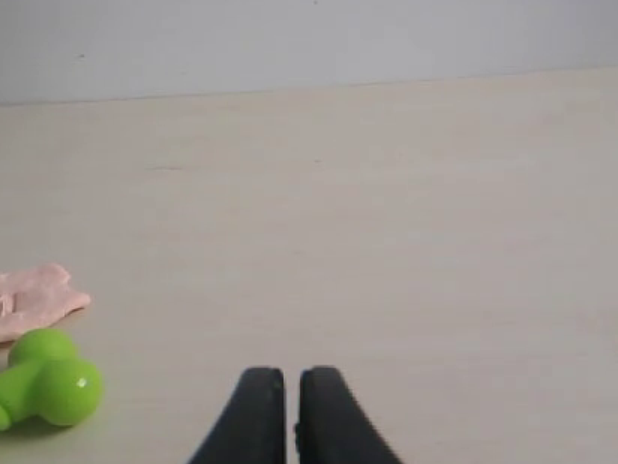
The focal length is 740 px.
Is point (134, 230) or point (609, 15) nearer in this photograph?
point (134, 230)

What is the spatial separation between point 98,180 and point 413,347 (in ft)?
0.931

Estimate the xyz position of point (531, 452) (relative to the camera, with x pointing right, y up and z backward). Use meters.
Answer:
(0.099, -0.098, -0.336)

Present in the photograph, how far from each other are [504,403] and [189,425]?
151 millimetres

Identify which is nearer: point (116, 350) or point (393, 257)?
point (116, 350)

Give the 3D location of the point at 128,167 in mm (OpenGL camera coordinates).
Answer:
(-141, 50, -570)

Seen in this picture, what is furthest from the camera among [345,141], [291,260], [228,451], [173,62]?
[173,62]

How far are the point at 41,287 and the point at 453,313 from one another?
0.239 metres

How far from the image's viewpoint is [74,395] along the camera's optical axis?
1.114 ft

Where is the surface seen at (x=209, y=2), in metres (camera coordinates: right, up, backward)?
(-0.086, 0.197, -0.630)

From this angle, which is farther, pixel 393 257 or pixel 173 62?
pixel 173 62

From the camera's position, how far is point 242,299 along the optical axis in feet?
1.415

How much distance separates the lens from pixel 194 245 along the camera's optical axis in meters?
0.479

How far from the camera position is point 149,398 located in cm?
36.7

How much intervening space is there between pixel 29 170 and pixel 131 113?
0.119m

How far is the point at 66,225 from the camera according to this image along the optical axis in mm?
502

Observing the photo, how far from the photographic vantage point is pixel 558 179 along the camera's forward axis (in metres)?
0.540

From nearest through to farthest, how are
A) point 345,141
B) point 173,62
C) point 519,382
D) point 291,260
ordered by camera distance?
point 519,382
point 291,260
point 345,141
point 173,62

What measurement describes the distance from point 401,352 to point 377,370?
0.019 meters

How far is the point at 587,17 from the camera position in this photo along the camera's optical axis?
67.3cm

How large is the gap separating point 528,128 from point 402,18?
14.9cm

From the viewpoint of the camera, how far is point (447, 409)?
358mm

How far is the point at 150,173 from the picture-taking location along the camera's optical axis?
560mm
